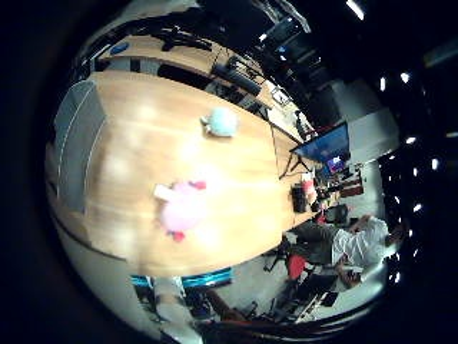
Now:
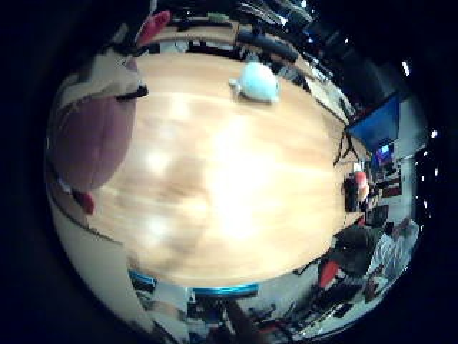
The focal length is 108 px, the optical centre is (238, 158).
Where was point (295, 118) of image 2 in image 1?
[250, 146]
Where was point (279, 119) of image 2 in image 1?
[237, 149]
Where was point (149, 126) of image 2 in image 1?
[140, 157]
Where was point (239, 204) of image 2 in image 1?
[209, 211]
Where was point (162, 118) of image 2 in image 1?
[150, 150]
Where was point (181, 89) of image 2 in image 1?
[163, 124]
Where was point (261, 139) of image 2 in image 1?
[222, 167]
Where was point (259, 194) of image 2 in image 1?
[222, 204]
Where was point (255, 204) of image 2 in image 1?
[219, 211]
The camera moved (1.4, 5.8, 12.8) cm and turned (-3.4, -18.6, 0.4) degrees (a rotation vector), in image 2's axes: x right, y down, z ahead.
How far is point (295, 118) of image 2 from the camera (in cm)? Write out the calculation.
Match in image 1: (250, 146)
Lens distortion: too large to triangulate
Estimated depth ≈ 34.5 cm
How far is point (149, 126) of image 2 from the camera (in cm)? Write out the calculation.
Match in image 1: (140, 157)
Lens distortion: too large to triangulate
Estimated depth ≈ 20.4 cm
